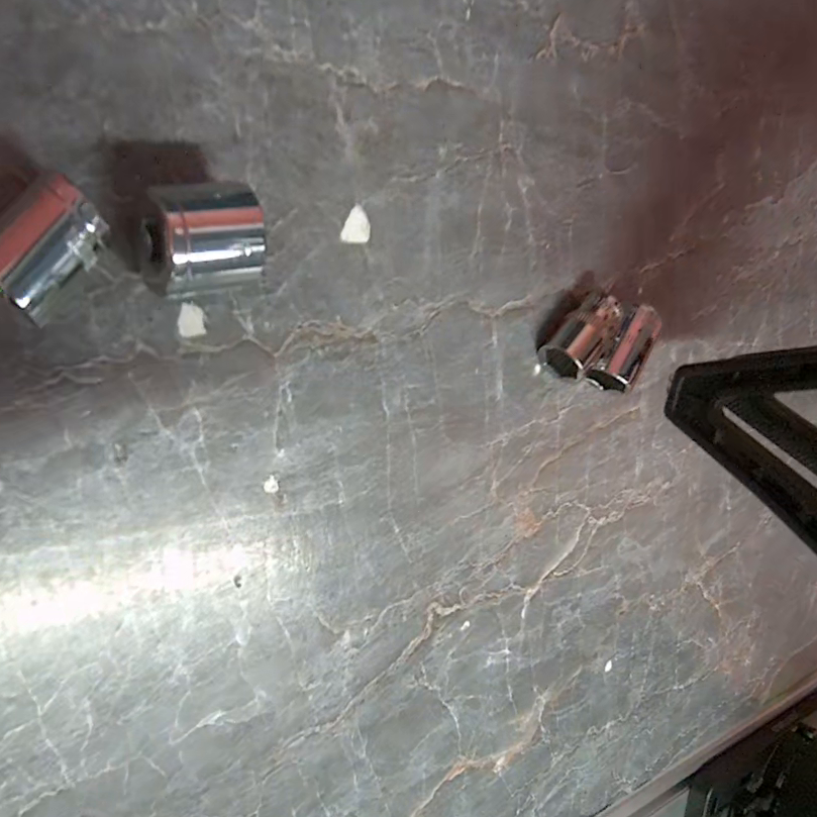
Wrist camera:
<question>Counting objects from the left edge of the photo, would the shiny socket at [45, 237] be counted before the long chrome socket at [591, 326]?
A. yes B. no</question>
<answer>A</answer>
<question>With the origin at the long chrome socket at [591, 326] and x increasing to the right in the image, is the shiny socket at [45, 237]'s x coordinate negative or positive?
A. negative B. positive</question>
<answer>A</answer>
<question>If a portrait-mode effect kept the foreground crisp and blurred the background, which of the long chrome socket at [591, 326] or the shiny socket at [45, 237] would end up blurrier?
A. the long chrome socket B. the shiny socket</question>
<answer>A</answer>
<question>If a portrait-mode effect kept the foreground crisp and blurred the background, which of the shiny socket at [45, 237] or the long chrome socket at [591, 326] would end up blurrier?
A. the shiny socket B. the long chrome socket</question>
<answer>B</answer>
